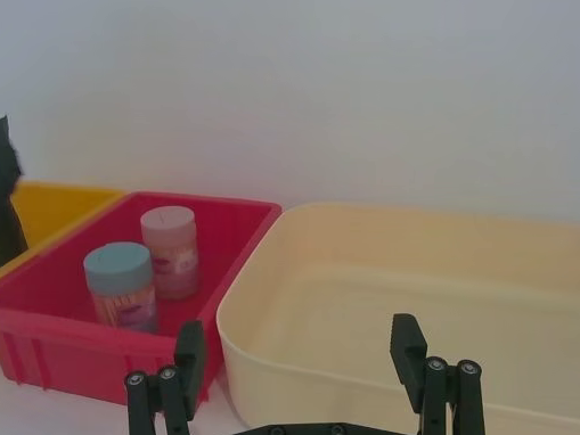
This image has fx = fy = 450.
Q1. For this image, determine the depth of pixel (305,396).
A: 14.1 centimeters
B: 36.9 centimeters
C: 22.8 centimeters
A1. C

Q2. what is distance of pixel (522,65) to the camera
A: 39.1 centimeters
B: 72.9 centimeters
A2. A

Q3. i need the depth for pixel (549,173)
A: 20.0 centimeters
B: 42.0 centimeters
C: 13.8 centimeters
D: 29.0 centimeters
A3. B

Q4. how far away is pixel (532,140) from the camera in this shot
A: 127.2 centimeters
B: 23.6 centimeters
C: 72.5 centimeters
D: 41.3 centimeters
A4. D

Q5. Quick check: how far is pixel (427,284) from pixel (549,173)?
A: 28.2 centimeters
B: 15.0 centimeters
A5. B

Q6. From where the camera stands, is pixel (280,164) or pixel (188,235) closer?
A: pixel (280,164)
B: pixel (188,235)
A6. B

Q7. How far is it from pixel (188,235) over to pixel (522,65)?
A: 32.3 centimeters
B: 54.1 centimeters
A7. A

